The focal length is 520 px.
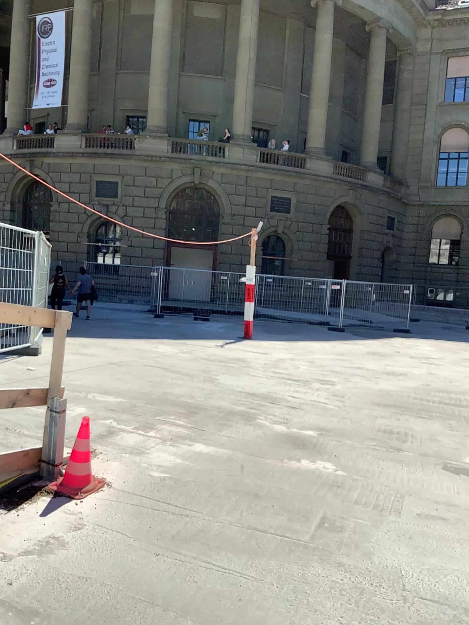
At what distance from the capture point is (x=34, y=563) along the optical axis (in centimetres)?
259

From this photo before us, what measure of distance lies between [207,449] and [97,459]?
85cm

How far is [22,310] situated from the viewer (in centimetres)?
335

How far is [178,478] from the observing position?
3.65 meters

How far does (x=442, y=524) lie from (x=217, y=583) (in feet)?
5.00

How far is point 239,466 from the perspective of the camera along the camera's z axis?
153 inches

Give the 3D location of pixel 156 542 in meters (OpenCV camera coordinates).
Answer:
(-0.43, 1.26, 2.85)

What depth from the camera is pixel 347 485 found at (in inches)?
143

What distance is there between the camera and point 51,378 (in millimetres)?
3547

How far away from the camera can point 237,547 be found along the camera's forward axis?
2834mm

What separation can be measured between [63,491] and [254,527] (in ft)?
4.06

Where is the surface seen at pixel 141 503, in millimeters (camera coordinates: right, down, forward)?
(-588, 1205, 3277)

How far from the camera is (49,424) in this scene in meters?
3.55

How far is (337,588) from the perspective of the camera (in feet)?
8.30

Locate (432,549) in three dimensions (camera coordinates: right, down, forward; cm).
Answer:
(110, 133, 292)
